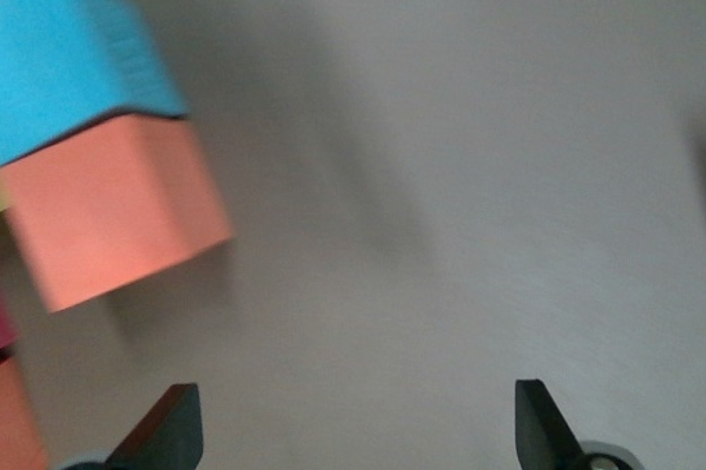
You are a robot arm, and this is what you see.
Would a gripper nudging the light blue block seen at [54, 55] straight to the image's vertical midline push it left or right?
Right
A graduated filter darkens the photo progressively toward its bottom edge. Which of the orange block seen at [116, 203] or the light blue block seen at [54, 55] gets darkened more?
The orange block
